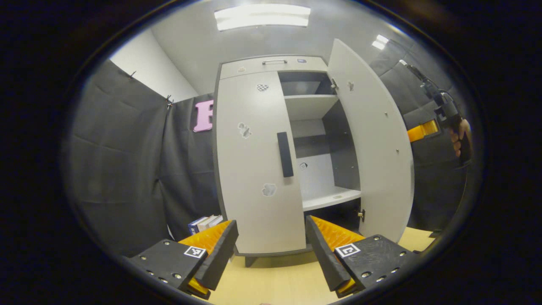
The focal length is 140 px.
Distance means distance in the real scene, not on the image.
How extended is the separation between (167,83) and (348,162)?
2276mm

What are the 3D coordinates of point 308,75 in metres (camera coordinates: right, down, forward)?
(0.186, -0.437, 0.536)

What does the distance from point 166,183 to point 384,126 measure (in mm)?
1362

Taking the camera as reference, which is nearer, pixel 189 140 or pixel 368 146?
pixel 368 146

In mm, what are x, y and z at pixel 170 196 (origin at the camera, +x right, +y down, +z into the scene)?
(-820, 397, 848)

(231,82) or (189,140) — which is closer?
(231,82)

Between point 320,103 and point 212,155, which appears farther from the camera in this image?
point 212,155

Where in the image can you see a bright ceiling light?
(262, 17)

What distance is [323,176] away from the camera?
721 millimetres

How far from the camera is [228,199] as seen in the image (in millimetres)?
427

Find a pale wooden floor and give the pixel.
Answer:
(279, 279)

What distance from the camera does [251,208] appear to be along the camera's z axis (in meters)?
0.420

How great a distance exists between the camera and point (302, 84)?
24.72 inches

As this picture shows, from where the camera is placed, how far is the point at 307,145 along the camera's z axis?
0.753 m

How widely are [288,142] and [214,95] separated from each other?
38.3 centimetres

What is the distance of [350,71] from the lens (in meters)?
0.328

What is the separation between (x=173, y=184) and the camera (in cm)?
87.9

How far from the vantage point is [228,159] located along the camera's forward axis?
0.444m

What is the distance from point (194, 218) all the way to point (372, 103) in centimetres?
136.1

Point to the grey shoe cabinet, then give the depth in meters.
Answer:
(271, 63), 0.505 meters
